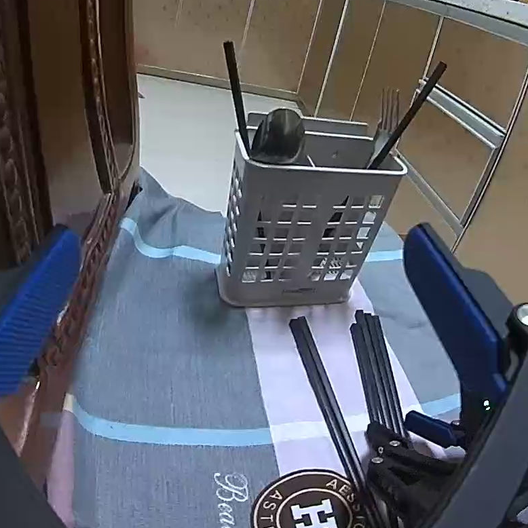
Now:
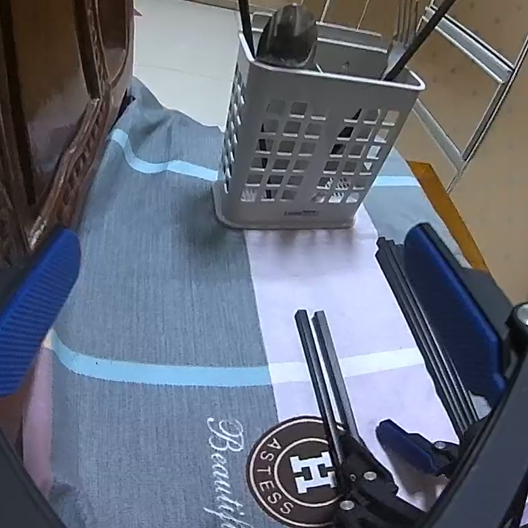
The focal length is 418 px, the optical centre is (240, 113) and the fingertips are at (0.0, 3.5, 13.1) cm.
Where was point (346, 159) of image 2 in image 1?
[338, 241]
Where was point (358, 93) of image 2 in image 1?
[345, 182]
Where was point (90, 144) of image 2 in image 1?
[104, 235]
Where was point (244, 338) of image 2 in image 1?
[246, 403]
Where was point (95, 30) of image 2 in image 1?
[106, 133]
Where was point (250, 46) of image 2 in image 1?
[245, 144]
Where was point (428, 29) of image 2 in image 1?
[417, 105]
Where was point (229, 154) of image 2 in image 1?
[230, 240]
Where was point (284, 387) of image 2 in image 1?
[284, 444]
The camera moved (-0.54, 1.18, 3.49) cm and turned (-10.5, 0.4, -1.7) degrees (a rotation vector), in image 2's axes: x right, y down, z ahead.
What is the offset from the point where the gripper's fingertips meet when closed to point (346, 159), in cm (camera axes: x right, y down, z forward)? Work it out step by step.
Match in image 1: (338, 241)
Lens distortion: too large to triangulate
Estimated depth ≈ 33.1 cm
Right of the camera ≈ 8.6 cm
Down from the camera ≈ 3.8 cm
From the fingertips = (right, down, depth) - fingertips = (8.6, 3.8, 33.1) - (0.0, 3.5, 13.1) = (8.6, 0.3, 20.0) cm
Between the fingers? no
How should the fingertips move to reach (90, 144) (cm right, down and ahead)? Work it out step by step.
Match in image 1: (104, 235)
Lens distortion: too large to triangulate
Estimated depth ≈ 27.5 cm
Right of the camera ≈ -10.3 cm
Down from the camera ≈ 2.2 cm
From the fingertips = (right, down, depth) - fingertips = (-10.3, 2.2, 27.5) - (0.0, 3.5, 13.1) = (-10.3, -1.3, 14.4) cm
Between the fingers? no
